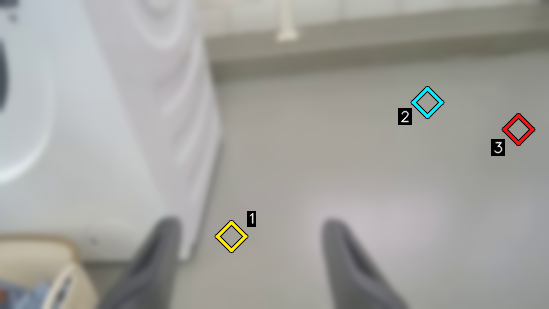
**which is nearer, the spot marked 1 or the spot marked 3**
spot marked 1

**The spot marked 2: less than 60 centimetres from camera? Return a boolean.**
false

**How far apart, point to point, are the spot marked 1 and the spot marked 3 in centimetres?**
66.3

